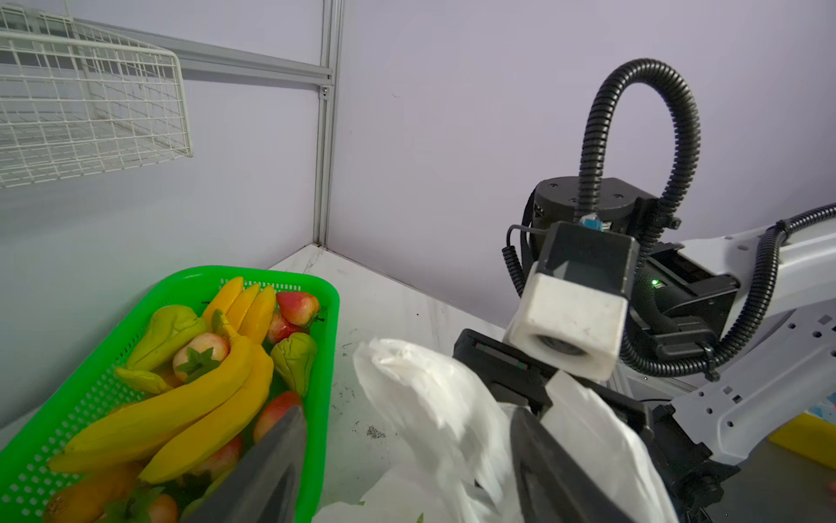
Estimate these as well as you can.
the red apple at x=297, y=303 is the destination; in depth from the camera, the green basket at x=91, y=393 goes farther
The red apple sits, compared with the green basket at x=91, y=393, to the right in the photo.
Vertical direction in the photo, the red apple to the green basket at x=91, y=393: down.
